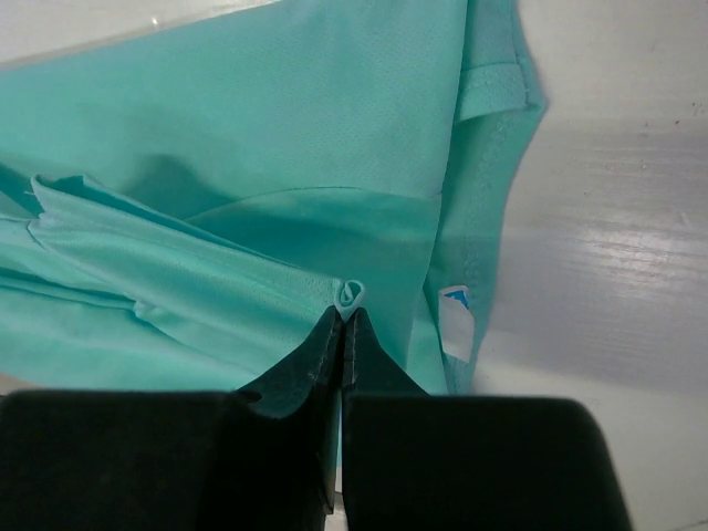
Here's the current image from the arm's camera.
Question: I'd like to know which is nearer the camera: point (285, 334) or point (211, 387).
Answer: point (285, 334)

Question: I'd like the distance from the camera to point (243, 41). In inches, please. Leave out the unit.
Answer: 6.4

Question: Which is the closer of the two, point (181, 188) or point (290, 93)?
Answer: point (290, 93)

Question: Point (209, 344) is how far from the camera? In inches, please. Leave out the unit.
Answer: 9.2

Question: How far does point (648, 427) lie from the point of view of this shot? In inches, please. Leave out the unit.
Answer: 7.5

Question: Compute the norm of the vector from point (209, 344) to point (243, 41). In inches, please. Leave out the unit.
Answer: 5.9

